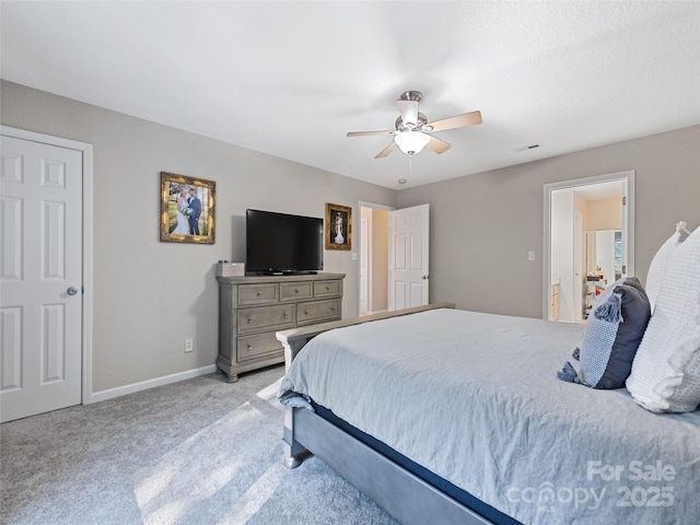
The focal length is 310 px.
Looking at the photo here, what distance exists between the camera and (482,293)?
429cm

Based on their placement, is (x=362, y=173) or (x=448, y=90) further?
(x=362, y=173)

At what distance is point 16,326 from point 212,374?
153cm

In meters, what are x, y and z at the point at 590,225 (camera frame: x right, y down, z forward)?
(4.88, -0.75, 6.20)

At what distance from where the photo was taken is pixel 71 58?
1.95 m

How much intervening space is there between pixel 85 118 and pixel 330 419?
3009 mm

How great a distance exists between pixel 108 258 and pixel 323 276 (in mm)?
2069

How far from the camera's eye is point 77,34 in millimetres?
1743

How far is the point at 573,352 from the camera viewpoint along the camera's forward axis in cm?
137

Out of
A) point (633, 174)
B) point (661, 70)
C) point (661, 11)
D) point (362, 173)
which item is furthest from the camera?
point (362, 173)

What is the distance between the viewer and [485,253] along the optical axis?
4285 millimetres

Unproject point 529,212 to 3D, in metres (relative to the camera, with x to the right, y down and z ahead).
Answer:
(2.27, -0.63, 3.86)

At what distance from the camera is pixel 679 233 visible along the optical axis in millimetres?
1297

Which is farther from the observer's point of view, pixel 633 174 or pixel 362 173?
pixel 362 173

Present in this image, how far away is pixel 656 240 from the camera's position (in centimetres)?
299

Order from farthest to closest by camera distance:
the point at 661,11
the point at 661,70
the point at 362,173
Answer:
the point at 362,173, the point at 661,70, the point at 661,11

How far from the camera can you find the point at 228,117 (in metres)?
2.72

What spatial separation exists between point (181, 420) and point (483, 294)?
380 cm

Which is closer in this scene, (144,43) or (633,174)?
(144,43)

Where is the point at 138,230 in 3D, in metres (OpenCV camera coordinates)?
(-1.91, -0.29, 2.76)

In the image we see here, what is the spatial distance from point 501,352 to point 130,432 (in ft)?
7.90

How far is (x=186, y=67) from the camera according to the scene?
202 cm

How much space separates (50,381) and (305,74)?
300 cm
